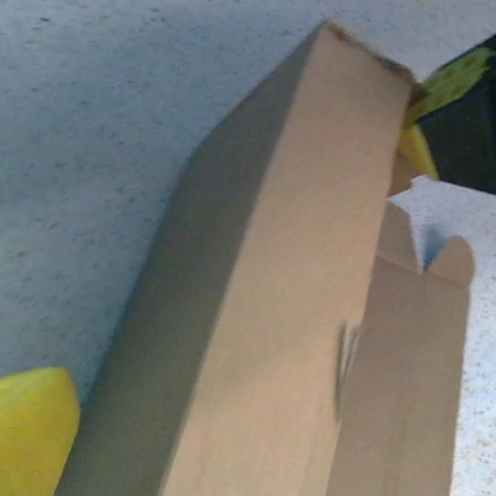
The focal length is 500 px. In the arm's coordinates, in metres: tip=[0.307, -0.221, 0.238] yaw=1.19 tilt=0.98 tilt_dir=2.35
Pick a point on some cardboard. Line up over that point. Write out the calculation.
Cardboard: at (232, 383)
Spot straight below the gripper: (212, 405)
Offset right in the picture: about 0.006 m
Offset up in the picture: about 0.007 m
Picture right, in the arm's axes = (cos(yaw), sin(yaw)) = (cos(1.19), sin(1.19)) = (0.372, 0.928)
Picture up, in the arm's axes = (-sin(yaw), cos(yaw)) = (-0.928, 0.372)
Move = offset right * picture right + offset up * picture up = 0.006 * (0.372, 0.928) + 0.007 * (-0.928, 0.372) = (-0.004, 0.008) m
New position = tip + move = (0.307, -0.221) + (-0.004, 0.008) = (0.303, -0.213) m
Distance to move = sqrt((-0.004)^2 + 0.008^2) = 0.009 m
Lined up before the move (within 0.02 m)? 0.009 < 0.02, so yes
